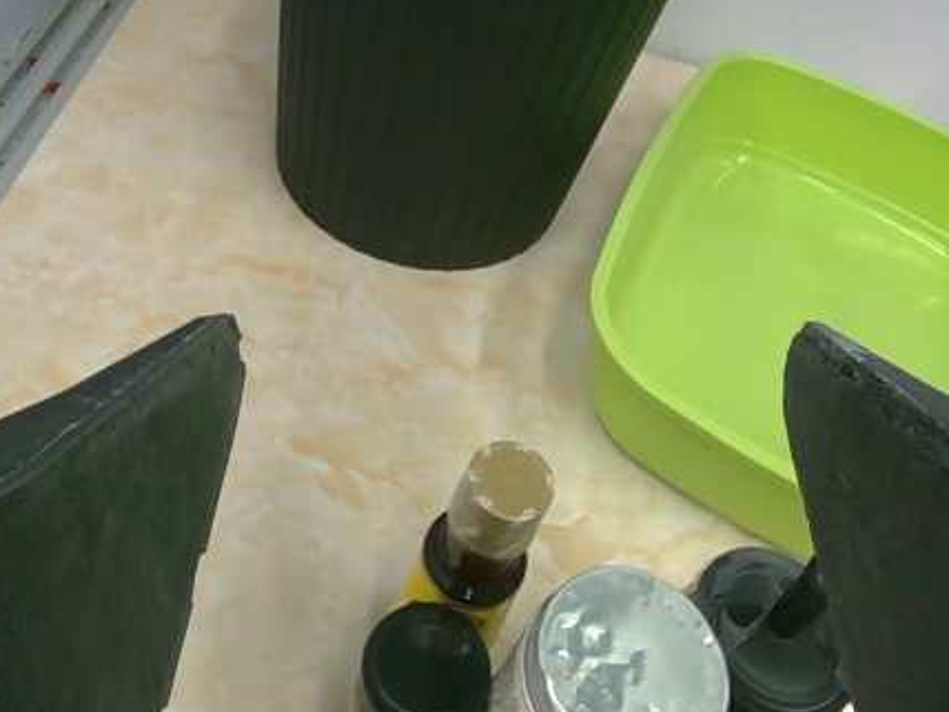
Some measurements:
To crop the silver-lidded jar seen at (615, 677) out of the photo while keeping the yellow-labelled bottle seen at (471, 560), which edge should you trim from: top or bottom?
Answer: bottom
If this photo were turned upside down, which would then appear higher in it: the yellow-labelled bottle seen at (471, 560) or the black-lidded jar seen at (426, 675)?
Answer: the black-lidded jar
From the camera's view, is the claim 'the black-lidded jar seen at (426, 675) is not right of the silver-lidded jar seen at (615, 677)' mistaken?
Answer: no
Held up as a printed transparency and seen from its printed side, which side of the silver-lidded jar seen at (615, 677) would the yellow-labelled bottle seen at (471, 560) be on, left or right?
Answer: left
